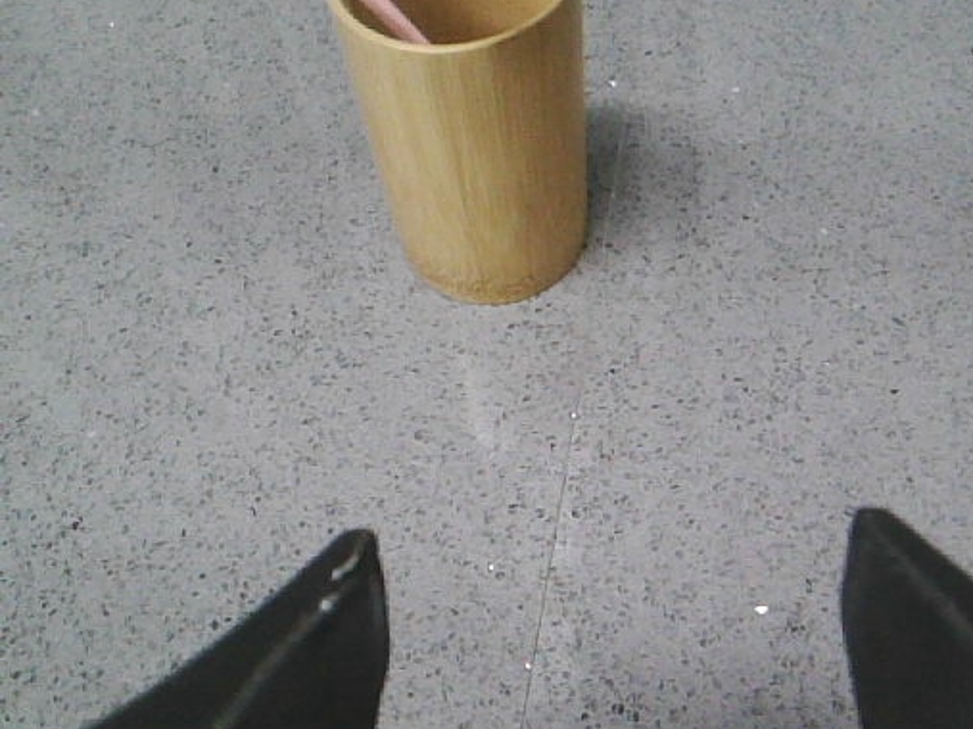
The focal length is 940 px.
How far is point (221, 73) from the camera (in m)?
0.457
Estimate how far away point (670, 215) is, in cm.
41.0
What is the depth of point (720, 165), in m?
0.427
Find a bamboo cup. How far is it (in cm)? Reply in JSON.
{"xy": [474, 114], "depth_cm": 29.8}
